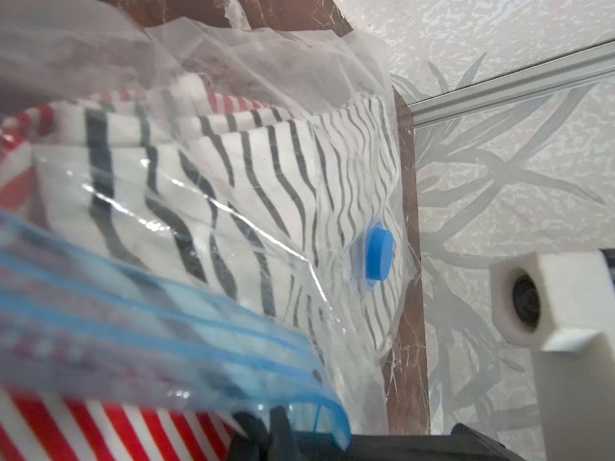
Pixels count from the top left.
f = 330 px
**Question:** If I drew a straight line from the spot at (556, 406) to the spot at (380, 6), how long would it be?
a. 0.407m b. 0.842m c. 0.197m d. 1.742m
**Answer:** a

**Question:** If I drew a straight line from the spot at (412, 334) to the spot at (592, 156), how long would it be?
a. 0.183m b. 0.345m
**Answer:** b

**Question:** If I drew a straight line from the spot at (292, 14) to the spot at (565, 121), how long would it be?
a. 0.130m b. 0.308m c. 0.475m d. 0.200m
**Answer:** c

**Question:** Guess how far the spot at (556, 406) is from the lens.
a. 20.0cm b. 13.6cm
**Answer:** b

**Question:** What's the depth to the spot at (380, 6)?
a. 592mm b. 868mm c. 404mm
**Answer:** c

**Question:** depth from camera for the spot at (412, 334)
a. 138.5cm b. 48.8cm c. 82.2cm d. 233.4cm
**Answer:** b

